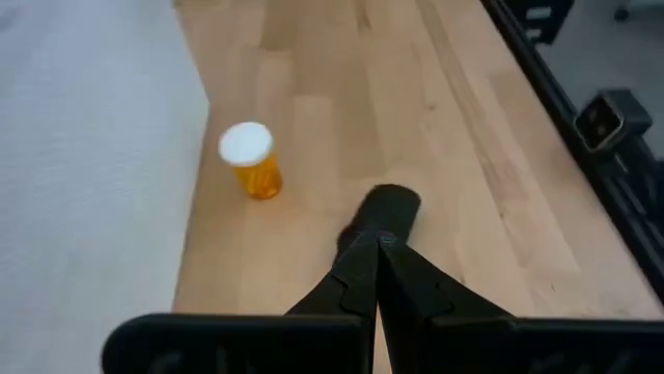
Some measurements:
Question: Quick one: is the orange bottle near (245, 140) under 0.1m wide?
Answer: yes

Question: What is the maximum extent of the orange bottle near (245, 140)? A rough figure will do.
Answer: about 0.07m

